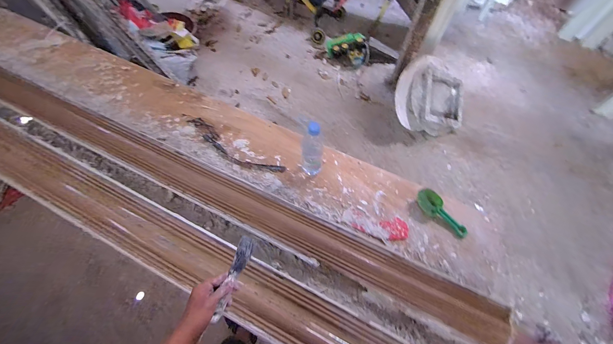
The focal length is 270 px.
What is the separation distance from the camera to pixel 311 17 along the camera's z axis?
8.318 feet

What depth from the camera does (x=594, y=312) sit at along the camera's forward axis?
4.929 feet

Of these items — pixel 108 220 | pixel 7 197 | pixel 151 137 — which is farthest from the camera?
pixel 7 197

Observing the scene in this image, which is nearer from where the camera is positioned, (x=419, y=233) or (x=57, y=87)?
(x=419, y=233)

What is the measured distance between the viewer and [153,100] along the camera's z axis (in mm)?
1053

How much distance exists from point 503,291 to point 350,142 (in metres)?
1.31

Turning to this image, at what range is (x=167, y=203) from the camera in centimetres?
84.1

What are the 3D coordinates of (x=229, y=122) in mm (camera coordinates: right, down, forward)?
(-297, -191, 1029)

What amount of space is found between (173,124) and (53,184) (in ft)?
1.32

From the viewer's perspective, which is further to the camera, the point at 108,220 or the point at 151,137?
the point at 151,137

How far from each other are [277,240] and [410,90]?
1.52 m

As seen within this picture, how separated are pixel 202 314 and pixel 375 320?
45.4 cm

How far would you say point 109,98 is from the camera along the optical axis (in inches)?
42.01

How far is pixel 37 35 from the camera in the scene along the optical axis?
1255 millimetres

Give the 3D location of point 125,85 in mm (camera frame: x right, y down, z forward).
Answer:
(-760, -362, 1117)

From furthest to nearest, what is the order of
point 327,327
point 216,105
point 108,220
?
point 216,105 → point 108,220 → point 327,327

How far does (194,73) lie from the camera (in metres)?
2.30

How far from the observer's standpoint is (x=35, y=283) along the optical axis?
167.9cm

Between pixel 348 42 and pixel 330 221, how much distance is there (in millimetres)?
2009

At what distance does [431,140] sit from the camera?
193.3 centimetres

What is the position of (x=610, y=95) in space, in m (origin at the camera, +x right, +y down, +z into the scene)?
(2.207, -0.553, 1.935)

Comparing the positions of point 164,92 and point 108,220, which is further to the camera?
point 164,92

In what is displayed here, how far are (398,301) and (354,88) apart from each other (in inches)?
74.24
